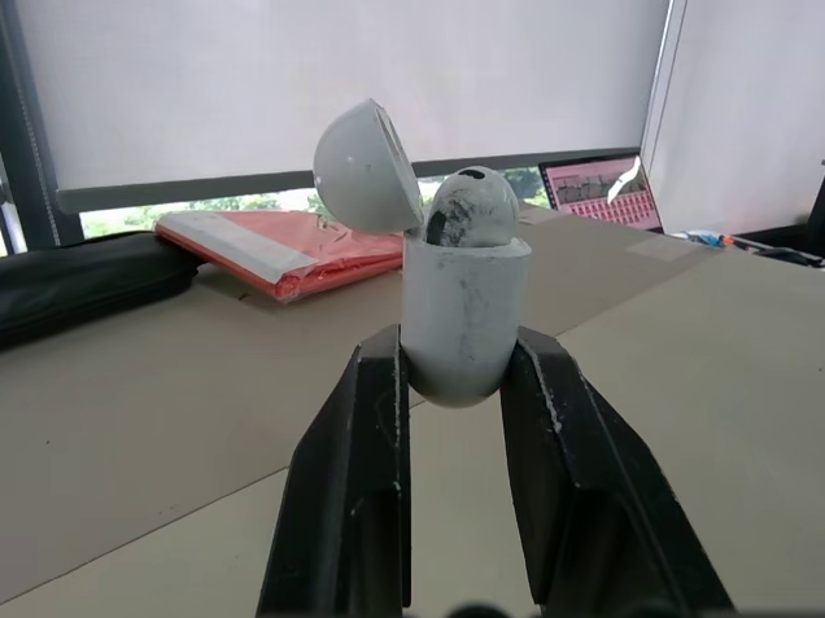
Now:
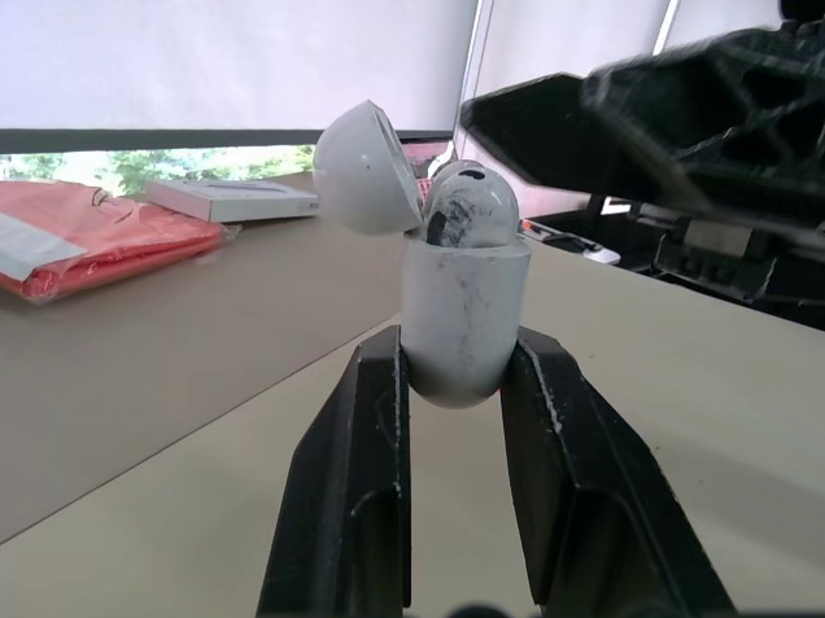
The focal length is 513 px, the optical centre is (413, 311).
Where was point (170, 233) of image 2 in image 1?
[378, 248]
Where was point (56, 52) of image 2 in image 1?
[291, 110]
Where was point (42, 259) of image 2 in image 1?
[288, 267]
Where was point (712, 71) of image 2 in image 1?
moved
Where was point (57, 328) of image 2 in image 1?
[297, 322]
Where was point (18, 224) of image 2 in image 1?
[271, 242]
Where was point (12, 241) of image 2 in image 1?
[267, 254]
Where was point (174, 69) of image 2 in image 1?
hidden
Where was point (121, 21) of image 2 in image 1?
[339, 78]
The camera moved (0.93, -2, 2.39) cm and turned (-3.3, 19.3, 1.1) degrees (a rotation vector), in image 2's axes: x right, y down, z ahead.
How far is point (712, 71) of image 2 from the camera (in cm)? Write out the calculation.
Same point in image 1: it moved, so can't triangulate
Depth by eye ~ 7.9 cm
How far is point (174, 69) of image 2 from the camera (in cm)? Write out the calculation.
Same point in image 1: hidden, so can't triangulate
Depth by eye ~ 72.7 cm
